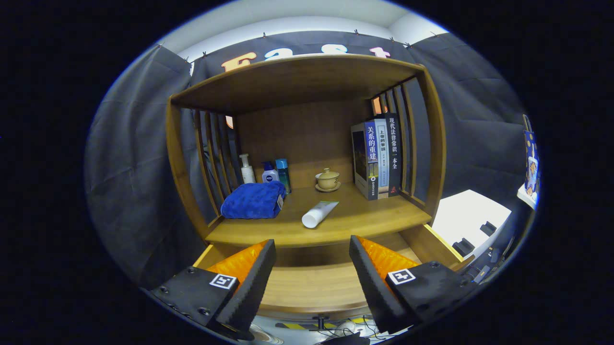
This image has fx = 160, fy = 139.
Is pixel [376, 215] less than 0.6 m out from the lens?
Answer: yes
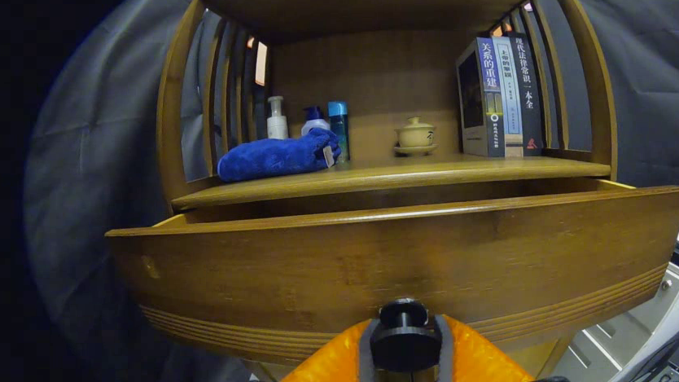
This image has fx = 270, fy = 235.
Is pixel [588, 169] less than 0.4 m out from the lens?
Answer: yes
